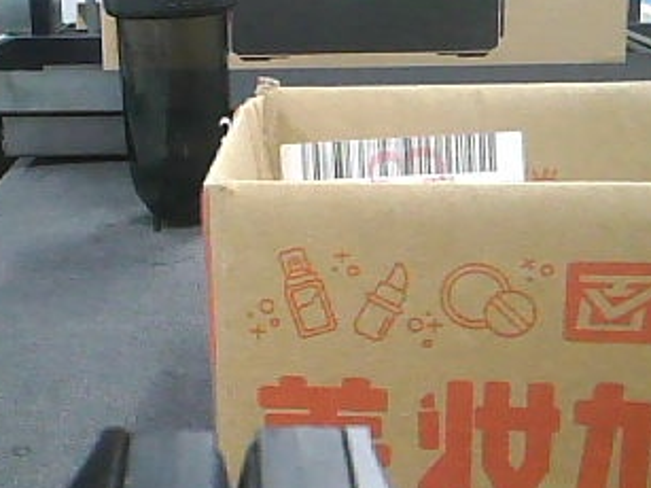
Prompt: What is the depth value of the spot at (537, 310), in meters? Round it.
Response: 0.29 meters

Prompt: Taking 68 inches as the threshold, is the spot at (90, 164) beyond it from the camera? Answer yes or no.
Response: no

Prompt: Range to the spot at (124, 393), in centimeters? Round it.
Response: 50 centimeters

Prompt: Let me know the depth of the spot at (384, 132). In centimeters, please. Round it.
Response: 43 centimeters

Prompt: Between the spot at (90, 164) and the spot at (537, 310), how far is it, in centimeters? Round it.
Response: 68 centimeters

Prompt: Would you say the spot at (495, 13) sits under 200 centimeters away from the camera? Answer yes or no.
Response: yes

